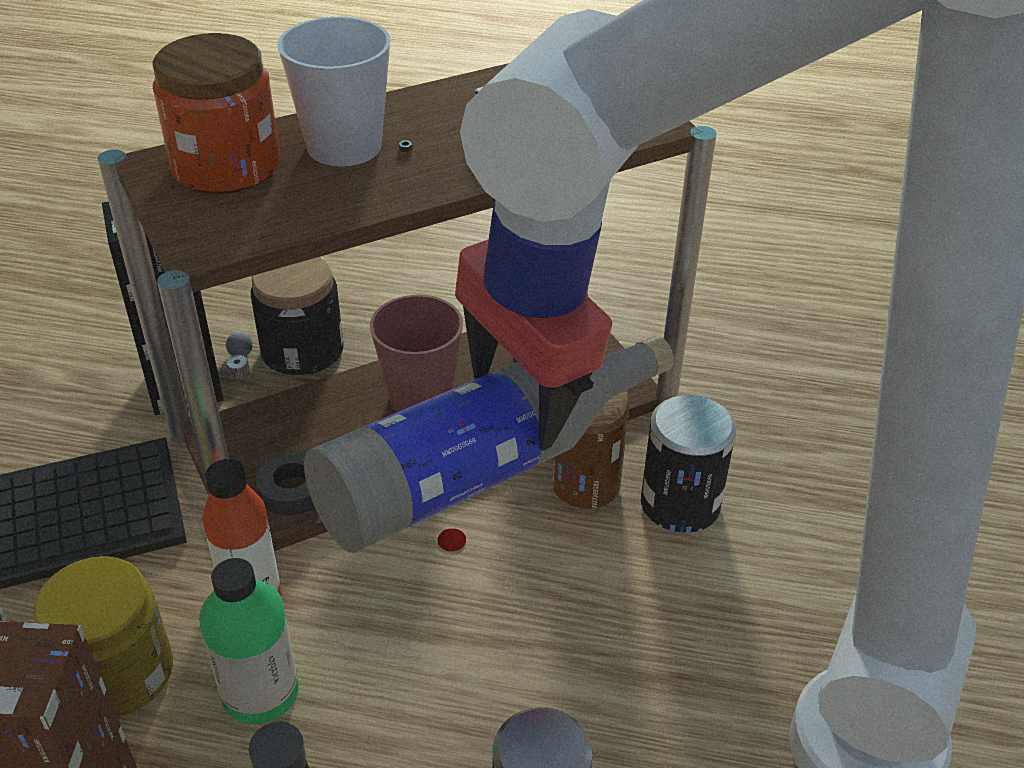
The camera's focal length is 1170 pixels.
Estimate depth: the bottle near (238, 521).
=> About 91.6 centimeters
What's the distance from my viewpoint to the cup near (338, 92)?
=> About 87.7 centimeters
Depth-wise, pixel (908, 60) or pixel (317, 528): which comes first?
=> Pixel (317, 528)
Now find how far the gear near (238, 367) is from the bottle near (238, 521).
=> About 31.8 centimeters
